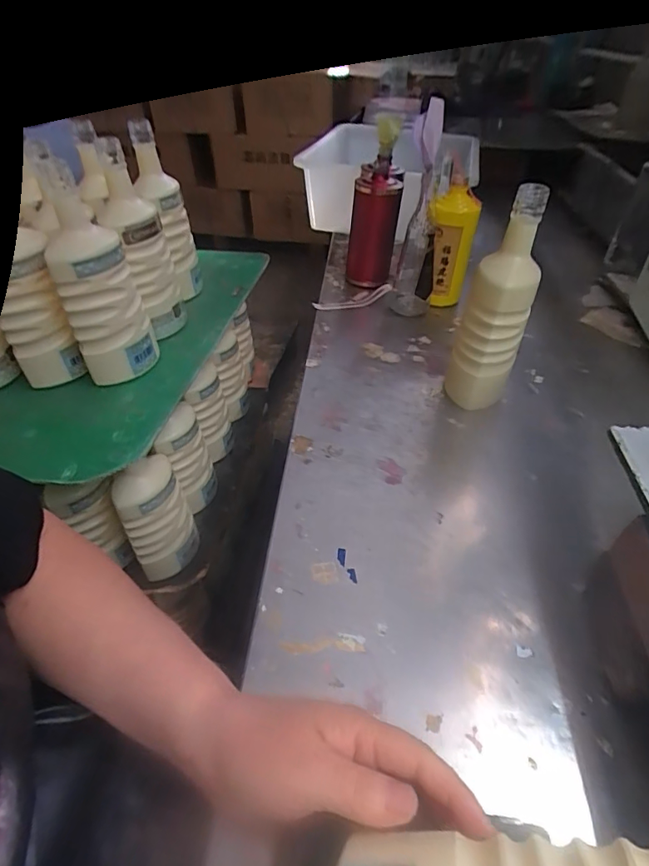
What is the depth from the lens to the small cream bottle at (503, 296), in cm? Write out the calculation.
Edges: (541, 183), (465, 410)
Real size parallel to the image plane ~ 28.0 cm
Size in pixels = sqrt((541 - 465)**2 + (410 - 183)**2) = 239 px
Focal length ~ 470 px
Depth = focal length * real size / size in pixels = 470 * 28.0 / 239 = 55.1 cm
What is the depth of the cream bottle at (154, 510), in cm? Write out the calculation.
Edges: (132, 463), (180, 572)
Real size parallel to the image plane ~ 16.2 cm
Size in pixels = sqrt((180 - 132)**2 + (572 - 463)**2) = 119 px
Depth = focal length * real size / size in pixels = 470 * 16.2 / 119 = 64.0 cm
